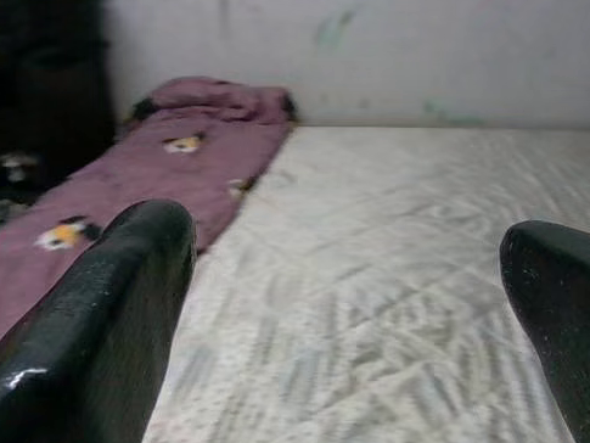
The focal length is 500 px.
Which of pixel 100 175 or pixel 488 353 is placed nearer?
pixel 488 353

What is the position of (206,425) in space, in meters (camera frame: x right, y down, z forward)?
(-0.096, 0.220, 0.547)

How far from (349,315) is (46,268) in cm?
49.6

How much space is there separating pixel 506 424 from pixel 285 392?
0.242 m

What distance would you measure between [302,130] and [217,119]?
23.9 cm

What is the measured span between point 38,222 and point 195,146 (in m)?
0.413

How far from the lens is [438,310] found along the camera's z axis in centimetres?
67.9

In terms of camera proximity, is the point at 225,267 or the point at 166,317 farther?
the point at 225,267

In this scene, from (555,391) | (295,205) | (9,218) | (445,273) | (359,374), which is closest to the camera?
(555,391)

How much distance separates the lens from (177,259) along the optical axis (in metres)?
0.094

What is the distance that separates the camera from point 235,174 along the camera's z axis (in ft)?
3.522

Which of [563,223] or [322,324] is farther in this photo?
[563,223]

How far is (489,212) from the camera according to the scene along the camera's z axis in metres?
0.912

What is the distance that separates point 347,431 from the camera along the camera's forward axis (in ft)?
1.717

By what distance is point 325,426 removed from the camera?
1.740 feet

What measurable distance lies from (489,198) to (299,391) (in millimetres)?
594

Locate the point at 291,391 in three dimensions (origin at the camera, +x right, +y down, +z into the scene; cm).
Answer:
(-0.4, 19.5, 57.6)

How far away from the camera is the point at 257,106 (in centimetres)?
134.7

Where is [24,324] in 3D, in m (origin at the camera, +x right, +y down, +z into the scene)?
(-0.034, 0.013, 0.064)

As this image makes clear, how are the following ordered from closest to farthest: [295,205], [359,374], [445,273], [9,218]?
1. [359,374]
2. [445,273]
3. [295,205]
4. [9,218]

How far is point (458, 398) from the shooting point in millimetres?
547

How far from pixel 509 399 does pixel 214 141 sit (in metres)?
0.934

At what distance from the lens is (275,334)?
66.3cm
